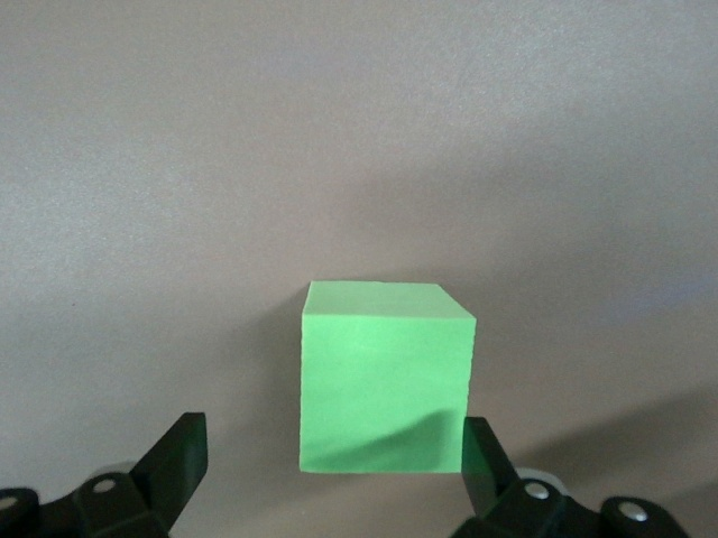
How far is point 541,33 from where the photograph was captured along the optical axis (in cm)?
19.1

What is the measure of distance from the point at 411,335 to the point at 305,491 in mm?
126

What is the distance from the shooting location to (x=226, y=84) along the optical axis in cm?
18.5

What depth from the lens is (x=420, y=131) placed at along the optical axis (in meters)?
0.20

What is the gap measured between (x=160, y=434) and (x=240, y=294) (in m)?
0.08

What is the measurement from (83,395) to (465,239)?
195 millimetres

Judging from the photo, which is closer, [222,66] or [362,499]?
[222,66]

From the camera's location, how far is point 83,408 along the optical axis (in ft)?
0.67

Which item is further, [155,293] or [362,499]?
[362,499]

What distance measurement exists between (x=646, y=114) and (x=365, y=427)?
0.19 meters

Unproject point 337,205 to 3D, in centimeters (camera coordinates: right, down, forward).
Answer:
(-1.2, -3.1, 19.7)

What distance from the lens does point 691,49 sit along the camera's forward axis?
197 millimetres

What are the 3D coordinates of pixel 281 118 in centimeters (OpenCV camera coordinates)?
(-3.6, -6.8, 18.9)

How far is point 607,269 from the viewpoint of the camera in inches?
8.33

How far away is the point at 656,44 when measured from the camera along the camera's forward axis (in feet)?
0.64

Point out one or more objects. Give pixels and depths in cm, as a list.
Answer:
- green block [385, 377]: 14.7 cm

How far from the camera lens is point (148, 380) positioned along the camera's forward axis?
0.20 meters

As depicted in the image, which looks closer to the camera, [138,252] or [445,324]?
[445,324]
